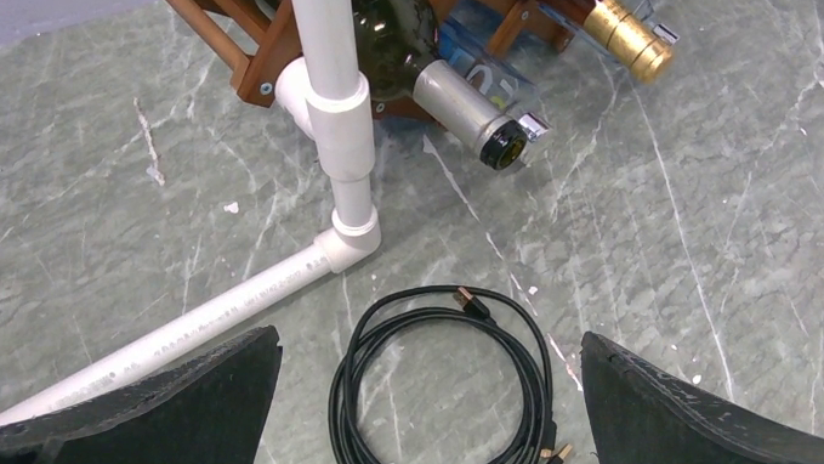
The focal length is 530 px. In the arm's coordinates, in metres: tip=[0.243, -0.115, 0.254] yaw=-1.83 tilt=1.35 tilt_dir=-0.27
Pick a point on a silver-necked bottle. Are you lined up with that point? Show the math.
Silver-necked bottle: pixel (459, 108)
Going straight down, the gripper lands at: (421, 459)
Error right in the picture ~ 0.013 m
Error up in the picture ~ 0.166 m
Picture right, in the arm's axes = (cos(yaw), sin(yaw)) = (cos(-1.83), sin(-1.83)) = (-0.256, -0.967)
Picture up, in the arm's axes = (-sin(yaw), cos(yaw)) = (0.967, -0.256)
Move = error right * picture right + error up * picture up = 0.013 * (-0.256, -0.967) + 0.166 * (0.967, -0.256) = (0.157, -0.055) m
Target = tip + move = (0.243, -0.115) + (0.157, -0.055) = (0.400, -0.170) m
Length of the move = sqrt(0.157**2 + (-0.055)**2) = 0.166 m
Lined up (within 0.02 m)? 0.166 >= 0.02, so no
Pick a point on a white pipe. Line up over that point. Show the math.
White pipe: pixel (330, 108)
Going straight down, the gripper lands at: (421, 459)
Error right in the picture ~ -0.053 m
Error up in the picture ~ 0.146 m
Picture right, in the arm's axes = (cos(yaw), sin(yaw)) = (cos(-1.83), sin(-1.83)) = (-0.256, -0.967)
Picture up, in the arm's axes = (-sin(yaw), cos(yaw)) = (0.967, -0.256)
Move = error right * picture right + error up * picture up = -0.053 * (-0.256, -0.967) + 0.146 * (0.967, -0.256) = (0.155, 0.014) m
Target = tip + move = (0.243, -0.115) + (0.155, 0.014) = (0.398, -0.101) m
Length of the move = sqrt(0.155**2 + 0.014**2) = 0.156 m
Lined up before the move (within 0.02 m)? 0.156 >= 0.02, so no
